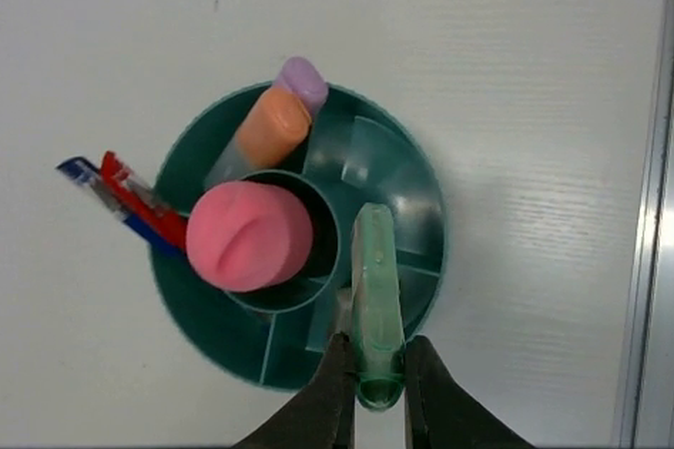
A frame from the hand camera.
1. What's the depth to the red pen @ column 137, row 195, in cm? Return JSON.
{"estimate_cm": 25.1}
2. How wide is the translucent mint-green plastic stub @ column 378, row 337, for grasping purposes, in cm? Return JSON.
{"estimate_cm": 1.3}
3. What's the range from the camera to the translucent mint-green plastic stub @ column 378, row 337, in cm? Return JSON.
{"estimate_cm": 13.7}
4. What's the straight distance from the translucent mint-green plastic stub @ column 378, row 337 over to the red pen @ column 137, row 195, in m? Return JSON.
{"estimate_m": 0.167}
